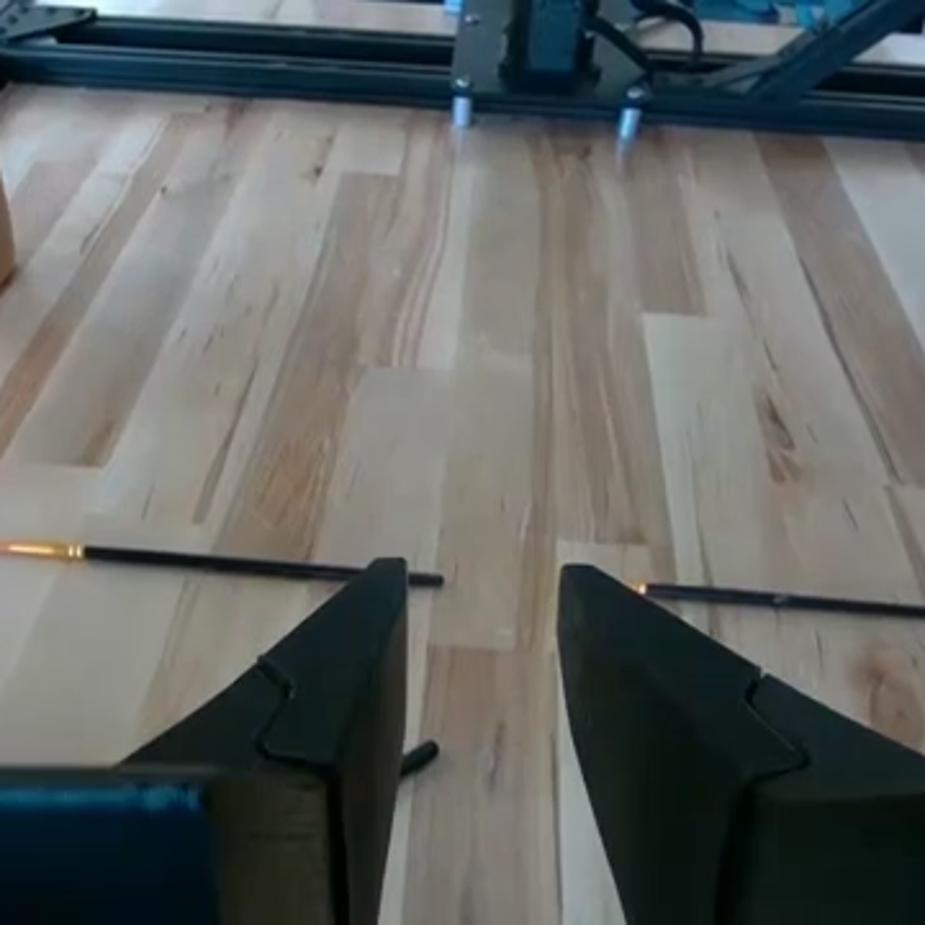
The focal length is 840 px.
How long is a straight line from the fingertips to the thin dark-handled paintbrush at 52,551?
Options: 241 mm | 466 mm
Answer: 241 mm
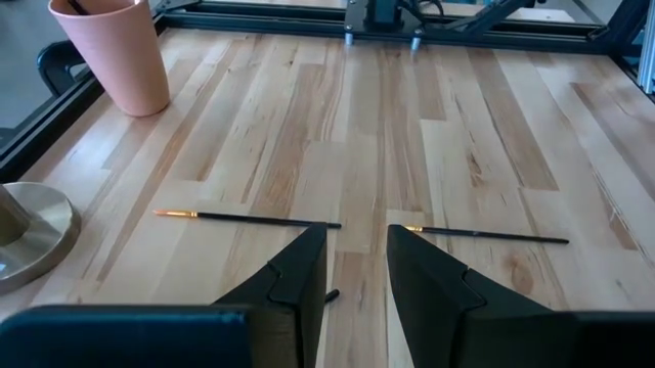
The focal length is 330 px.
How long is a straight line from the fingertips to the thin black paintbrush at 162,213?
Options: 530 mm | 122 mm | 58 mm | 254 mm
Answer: 254 mm
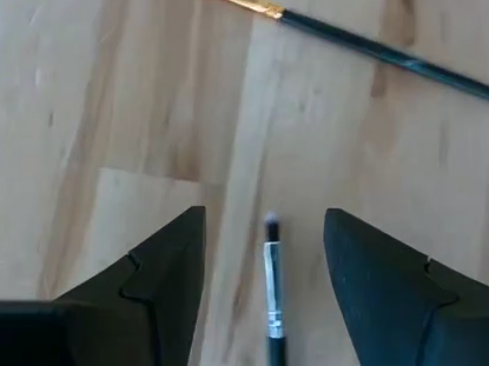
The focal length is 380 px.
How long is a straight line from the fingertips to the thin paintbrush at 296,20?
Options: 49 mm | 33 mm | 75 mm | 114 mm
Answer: 75 mm
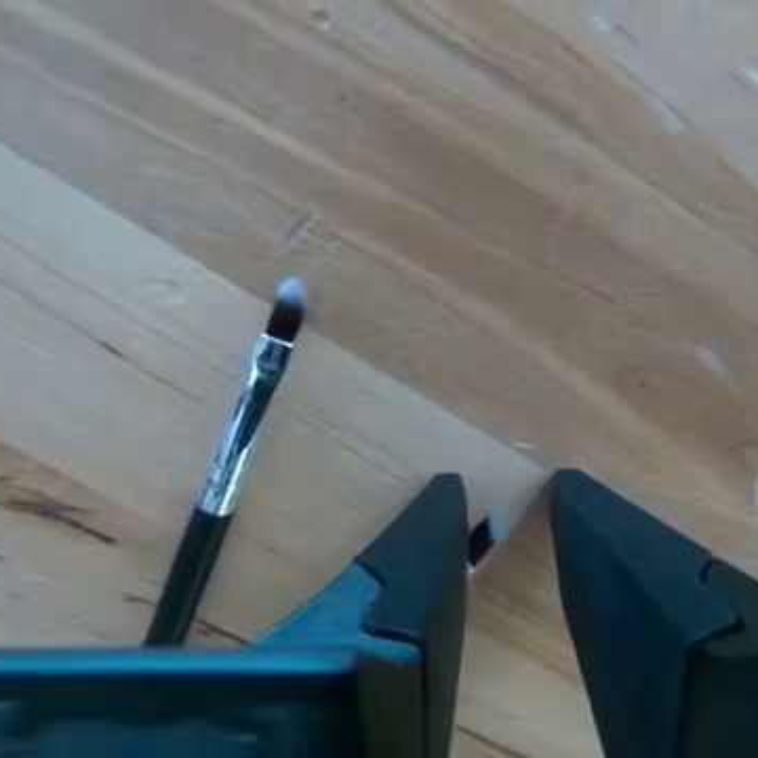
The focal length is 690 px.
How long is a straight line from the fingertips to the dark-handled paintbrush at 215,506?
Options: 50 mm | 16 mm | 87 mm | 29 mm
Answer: 50 mm
